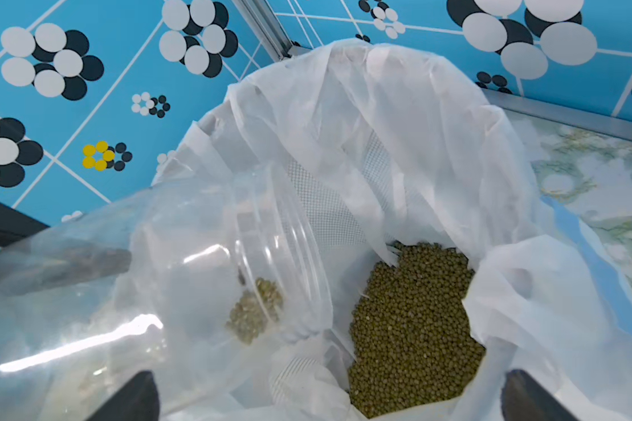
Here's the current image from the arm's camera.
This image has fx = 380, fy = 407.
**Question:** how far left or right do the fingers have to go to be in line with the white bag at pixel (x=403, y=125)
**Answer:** 5.4 cm right

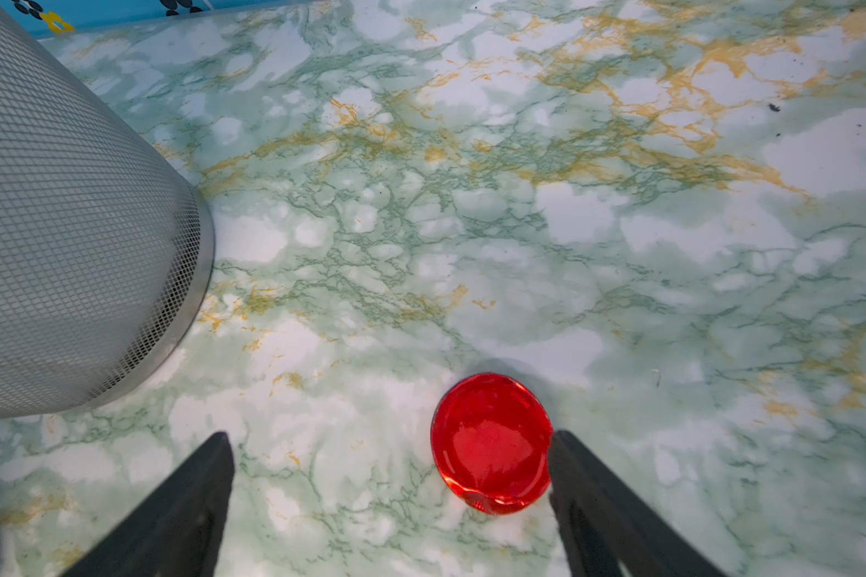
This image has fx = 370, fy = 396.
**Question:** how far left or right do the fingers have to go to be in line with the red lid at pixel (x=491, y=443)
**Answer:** 5.5 cm right

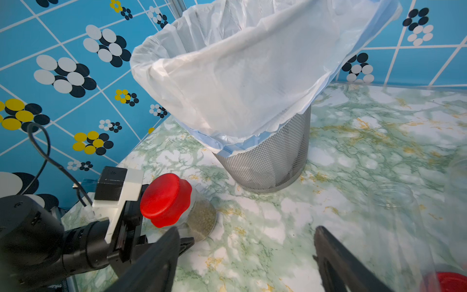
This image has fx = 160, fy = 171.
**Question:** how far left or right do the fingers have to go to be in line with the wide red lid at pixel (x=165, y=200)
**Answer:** 11.1 cm left

